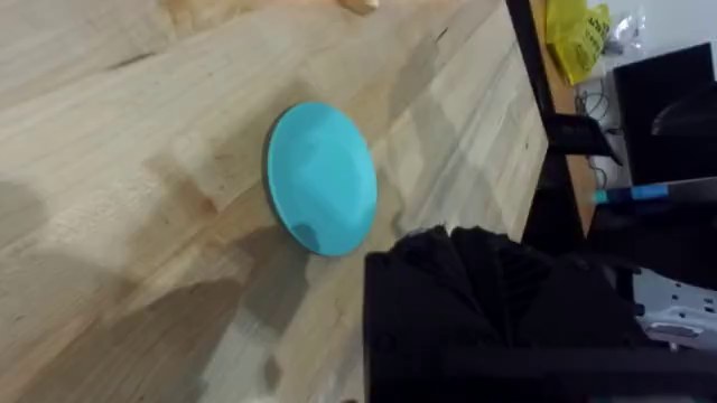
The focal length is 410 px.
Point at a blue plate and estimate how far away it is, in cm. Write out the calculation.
Position in the image: (319, 169)
Opposite edges: (303, 103), (340, 254)
Size in pixels = √((340 − 303)² + (254 − 103)²) = 155 px
Physical size ≈ 11.3 cm
Depth = focal length × physical size / size in pixels = 410 × 11.3 / 155 = 29.9 cm
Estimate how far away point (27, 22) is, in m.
0.177
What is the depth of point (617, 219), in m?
2.028
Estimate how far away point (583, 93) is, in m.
2.062
